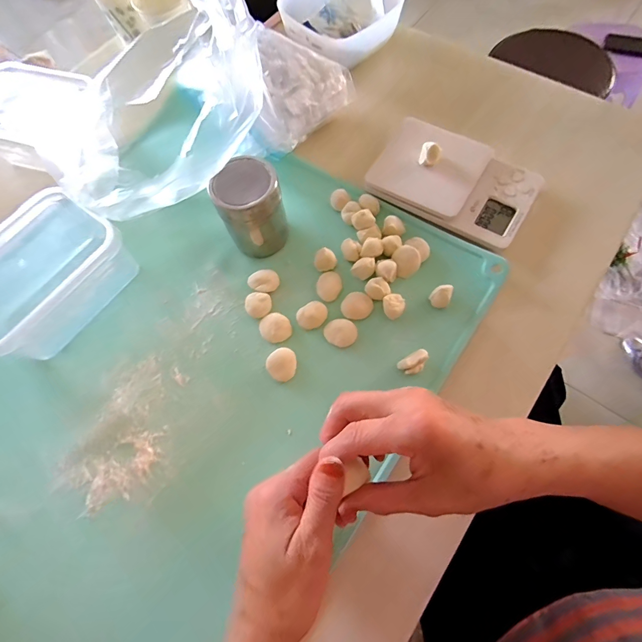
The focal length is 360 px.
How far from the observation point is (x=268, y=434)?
34.7cm

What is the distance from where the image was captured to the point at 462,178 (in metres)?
0.410

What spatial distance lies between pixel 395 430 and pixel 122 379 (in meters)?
0.297

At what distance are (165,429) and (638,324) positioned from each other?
1.543m

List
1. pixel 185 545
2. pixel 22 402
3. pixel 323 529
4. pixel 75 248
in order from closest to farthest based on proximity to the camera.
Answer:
pixel 323 529
pixel 185 545
pixel 22 402
pixel 75 248

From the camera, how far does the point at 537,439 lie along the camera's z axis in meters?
0.247

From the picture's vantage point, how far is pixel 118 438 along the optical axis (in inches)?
13.77

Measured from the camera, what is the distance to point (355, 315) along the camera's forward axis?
373mm

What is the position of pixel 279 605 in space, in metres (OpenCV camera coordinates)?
(-0.024, 0.166, 0.207)

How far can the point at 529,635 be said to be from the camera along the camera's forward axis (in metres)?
0.381

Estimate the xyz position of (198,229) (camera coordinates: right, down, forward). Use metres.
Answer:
(-0.151, -0.113, 0.439)

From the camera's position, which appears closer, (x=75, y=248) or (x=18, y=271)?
(x=18, y=271)

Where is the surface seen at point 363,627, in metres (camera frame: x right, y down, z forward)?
(0.036, 0.254, 0.295)

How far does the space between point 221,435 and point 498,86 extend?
2.005 feet

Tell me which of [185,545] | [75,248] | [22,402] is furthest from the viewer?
[75,248]

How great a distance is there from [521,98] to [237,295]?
50.3cm

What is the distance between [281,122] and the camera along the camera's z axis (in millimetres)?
418

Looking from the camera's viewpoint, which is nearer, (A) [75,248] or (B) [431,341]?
(B) [431,341]

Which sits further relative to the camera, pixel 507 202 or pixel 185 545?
pixel 507 202

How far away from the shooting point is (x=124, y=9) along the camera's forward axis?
529 millimetres

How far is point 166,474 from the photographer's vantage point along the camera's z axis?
33.6 cm

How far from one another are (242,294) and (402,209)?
0.692ft

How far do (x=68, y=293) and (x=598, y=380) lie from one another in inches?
54.27
